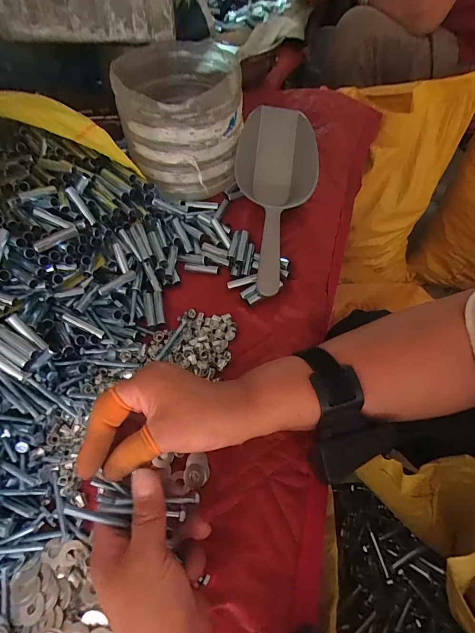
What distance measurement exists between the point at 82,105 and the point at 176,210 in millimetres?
421

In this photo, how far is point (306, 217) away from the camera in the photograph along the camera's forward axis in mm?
480

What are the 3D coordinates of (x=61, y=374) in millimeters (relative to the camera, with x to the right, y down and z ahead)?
(-185, 61, 380)

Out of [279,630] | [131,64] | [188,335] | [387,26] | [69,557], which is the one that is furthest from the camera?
[387,26]

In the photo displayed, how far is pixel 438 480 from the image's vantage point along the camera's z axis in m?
0.371

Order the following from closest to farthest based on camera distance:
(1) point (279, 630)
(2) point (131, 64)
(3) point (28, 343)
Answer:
(1) point (279, 630) < (3) point (28, 343) < (2) point (131, 64)

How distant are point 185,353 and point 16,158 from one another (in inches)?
12.97

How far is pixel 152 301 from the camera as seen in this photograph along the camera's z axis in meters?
0.428

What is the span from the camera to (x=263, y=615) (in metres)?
0.268

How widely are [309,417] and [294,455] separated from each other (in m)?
0.068

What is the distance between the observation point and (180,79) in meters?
0.490

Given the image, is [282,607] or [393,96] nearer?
[282,607]

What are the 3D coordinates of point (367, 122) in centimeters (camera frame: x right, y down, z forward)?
(22.5, -33.7, 62.9)

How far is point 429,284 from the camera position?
0.957 m

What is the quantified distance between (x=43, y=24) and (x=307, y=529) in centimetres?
68.4

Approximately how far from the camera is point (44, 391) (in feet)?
1.170

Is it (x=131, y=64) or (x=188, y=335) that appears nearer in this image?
(x=188, y=335)

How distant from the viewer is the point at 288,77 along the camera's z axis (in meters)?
0.878

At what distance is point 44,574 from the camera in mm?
300

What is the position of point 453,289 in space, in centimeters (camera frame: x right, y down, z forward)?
(57.1, -7.2, 95.6)

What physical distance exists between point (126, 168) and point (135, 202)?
0.140 ft

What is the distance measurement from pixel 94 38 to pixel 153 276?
14.13 inches
